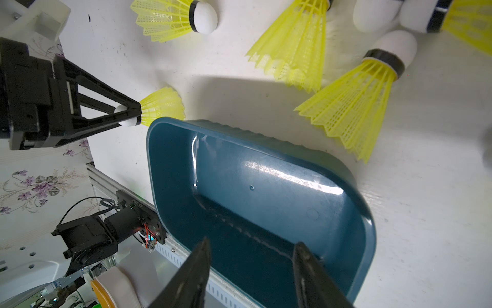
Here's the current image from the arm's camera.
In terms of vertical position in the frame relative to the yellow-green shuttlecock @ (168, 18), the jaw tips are further down.
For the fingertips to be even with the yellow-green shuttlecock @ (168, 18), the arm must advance 15.5 centimeters.
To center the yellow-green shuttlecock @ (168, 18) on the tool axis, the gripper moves 8.3 centimeters left and 12.5 centimeters up.
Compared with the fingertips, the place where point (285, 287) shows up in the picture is lower.
